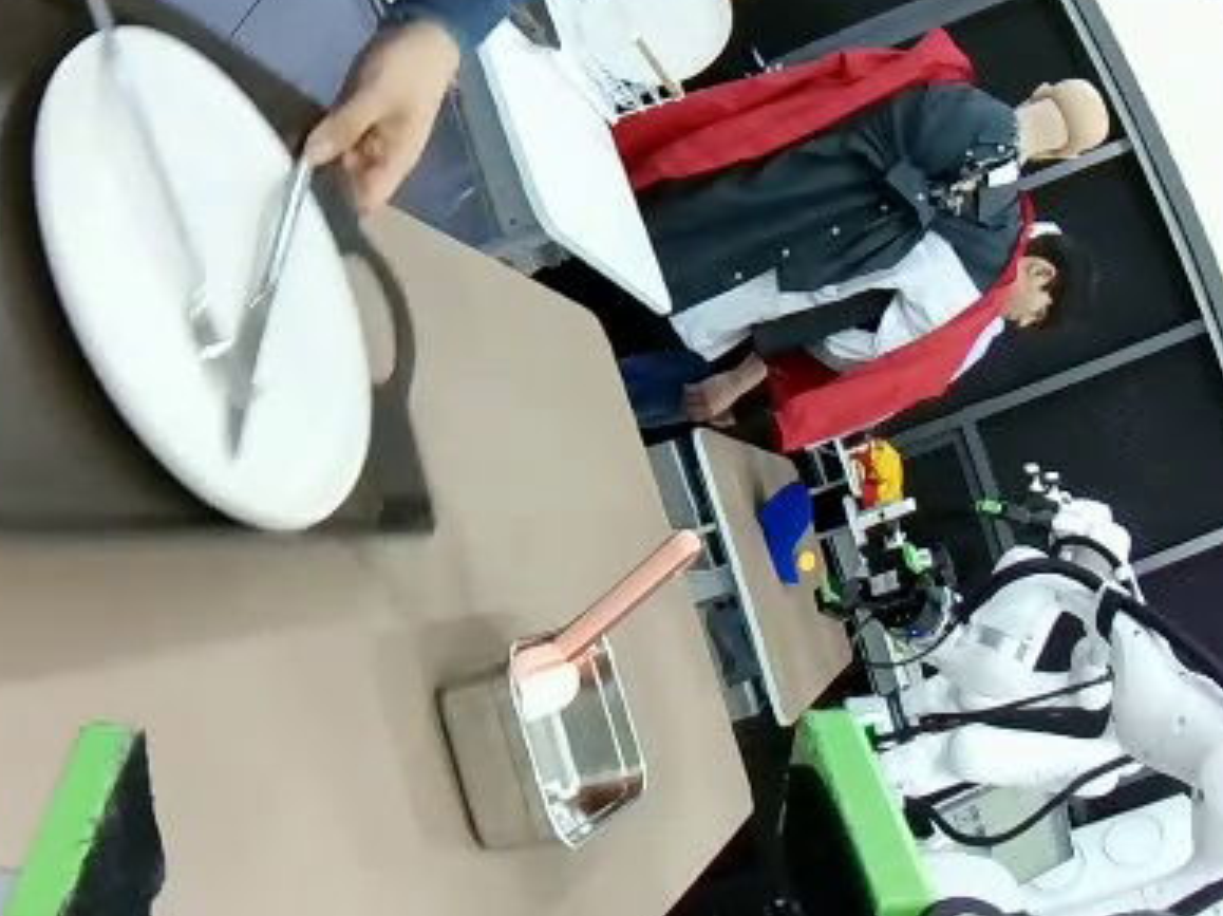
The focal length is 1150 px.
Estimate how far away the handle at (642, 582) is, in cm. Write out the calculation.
True span ≈ 10.6 cm
Edge pixels: (565, 649), (697, 535)
Span in the image = √((697 − 565)² + (649 − 535)²) = 174 px
Distance from the camera = focal length × true span ÷ span in the image = 1150 × 10.6 ÷ 174 = 70.1 cm
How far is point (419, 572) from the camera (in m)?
0.705
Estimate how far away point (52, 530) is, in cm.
43.6
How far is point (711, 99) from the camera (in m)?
2.072
